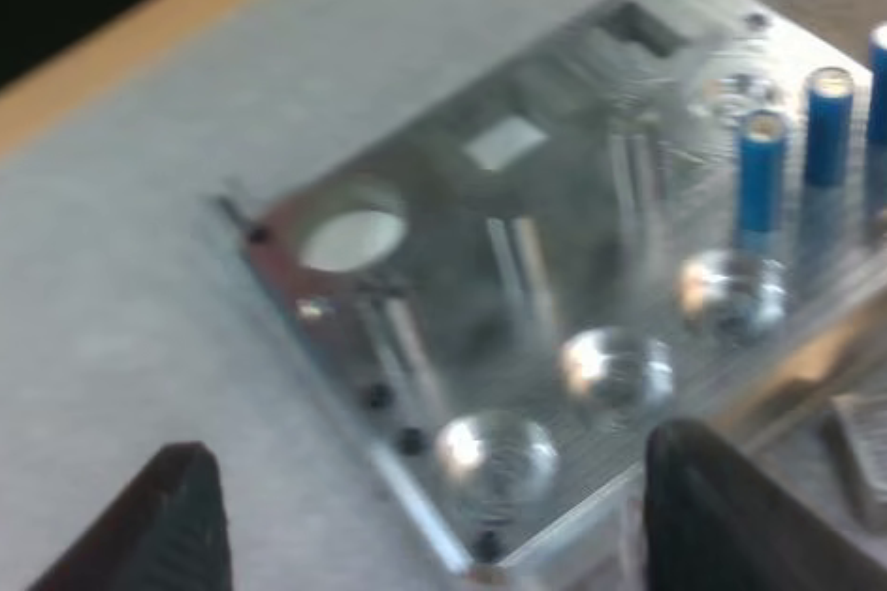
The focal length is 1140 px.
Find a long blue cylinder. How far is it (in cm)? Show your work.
Position in the image: (761, 130)
Endpoints: (763, 110), (763, 232)
Apparent span = 232 - 110 = 122 px
Actual span ≈ 4.4 cm
Distance from the camera = focal length · actual span / apparent span = 1140 · 4.4 / 122 = 41.1 cm
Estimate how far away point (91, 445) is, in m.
0.492
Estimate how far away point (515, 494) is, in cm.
37.5
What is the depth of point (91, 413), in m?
0.503
